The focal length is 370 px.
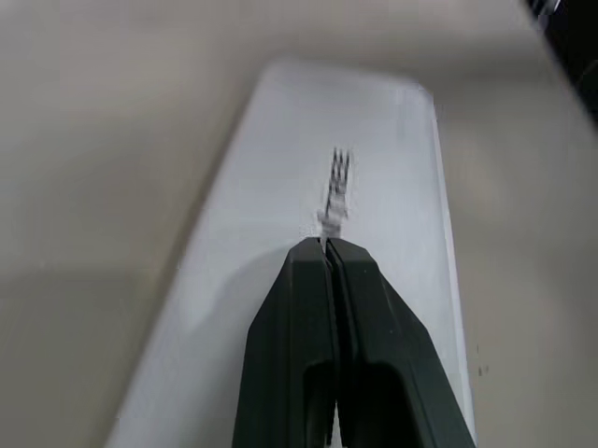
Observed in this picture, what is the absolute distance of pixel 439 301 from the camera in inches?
4.21

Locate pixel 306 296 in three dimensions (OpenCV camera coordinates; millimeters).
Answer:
(1, 13, 67)

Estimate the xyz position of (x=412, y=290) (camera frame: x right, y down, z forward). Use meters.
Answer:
(0.032, 0.018, 0.104)

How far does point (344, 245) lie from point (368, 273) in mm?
15

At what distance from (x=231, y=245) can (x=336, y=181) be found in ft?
0.134

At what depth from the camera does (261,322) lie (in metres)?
0.065

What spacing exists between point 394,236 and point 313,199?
1.10 inches

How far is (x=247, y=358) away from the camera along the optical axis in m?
0.062

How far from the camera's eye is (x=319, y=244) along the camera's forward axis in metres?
0.089

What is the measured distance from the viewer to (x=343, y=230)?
0.110m

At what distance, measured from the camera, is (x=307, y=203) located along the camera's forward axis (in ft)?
0.384

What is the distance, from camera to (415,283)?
0.106 meters

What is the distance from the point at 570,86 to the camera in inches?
10.87

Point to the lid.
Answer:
(374, 159)
